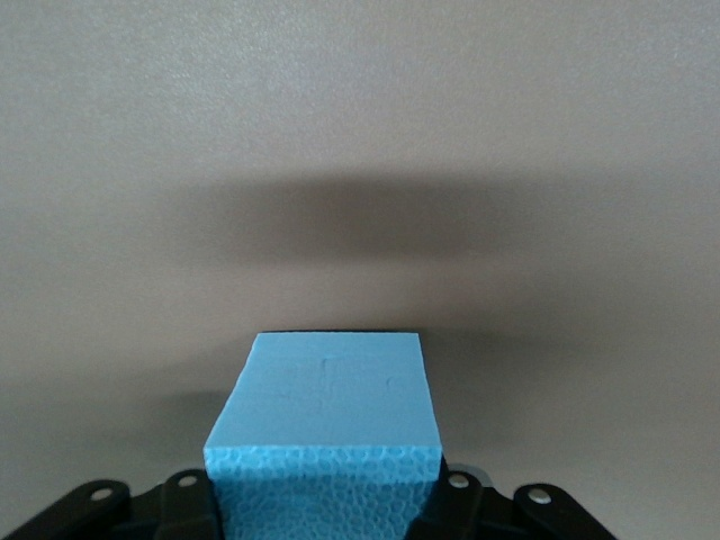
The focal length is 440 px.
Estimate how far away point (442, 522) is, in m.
0.091
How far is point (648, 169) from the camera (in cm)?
14.8
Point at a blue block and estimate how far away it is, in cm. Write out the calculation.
Location: (323, 449)
Endpoints: (209, 435), (438, 435)
Span in the image = 438 − 209 = 229 px
True span ≈ 5.9 cm
Distance = focal length × true span / span in the image = 440 × 5.9 / 229 = 11.3 cm
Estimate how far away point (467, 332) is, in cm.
16.7
